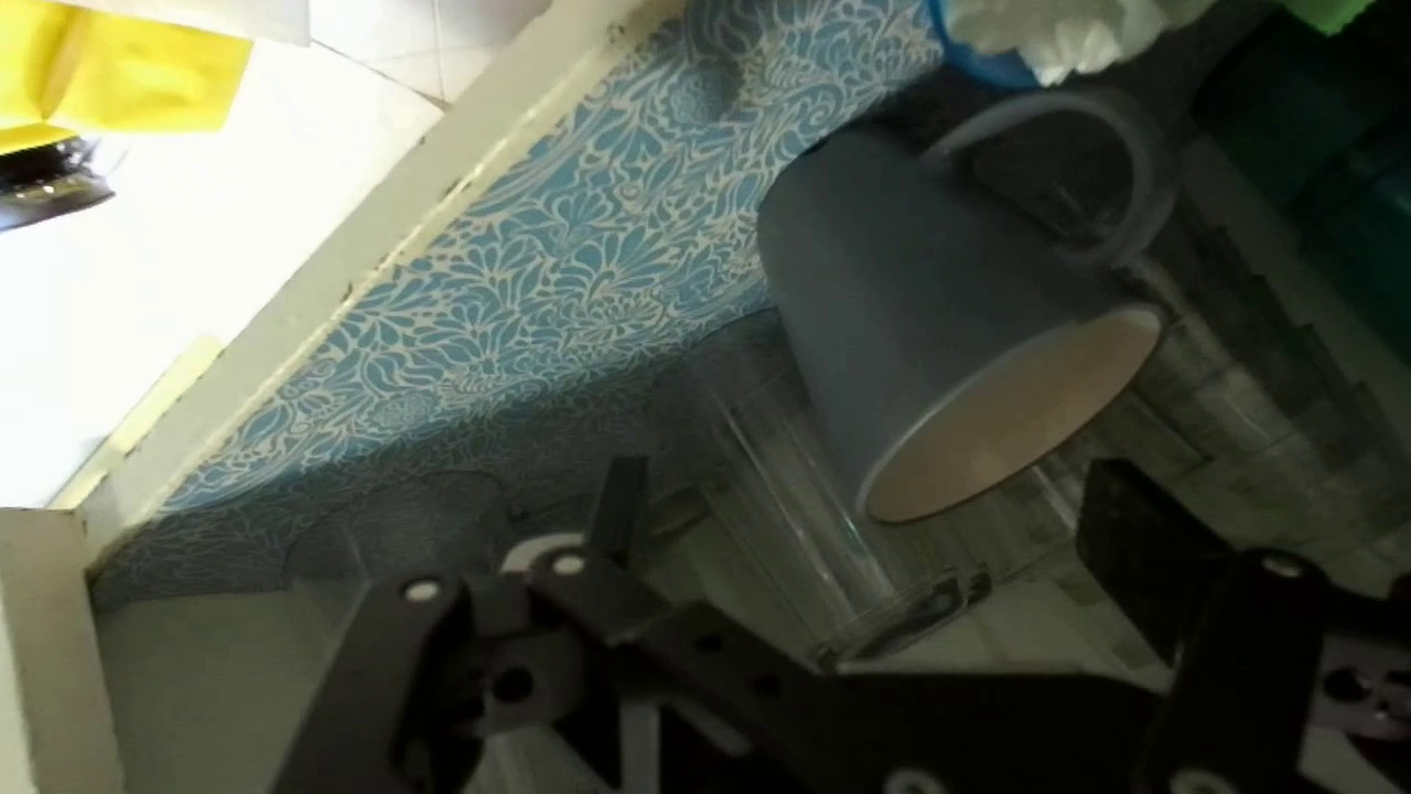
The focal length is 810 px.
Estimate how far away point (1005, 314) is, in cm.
18.8
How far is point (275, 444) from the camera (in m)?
0.242
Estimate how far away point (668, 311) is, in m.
0.291
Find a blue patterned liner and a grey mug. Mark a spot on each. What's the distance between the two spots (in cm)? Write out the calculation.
Blue patterned liner: pixel (573, 265), depth ≈ 24.1 cm
Grey mug: pixel (915, 298), depth ≈ 20.3 cm
Difference in the image plane ≈ 9.4 cm
Depth difference = 24.1 − 20.3 = 3.8 cm
Distance = √(difference in the image plane² + depth difference²) = √(9.4² + 3.8²) = 10.1 cm
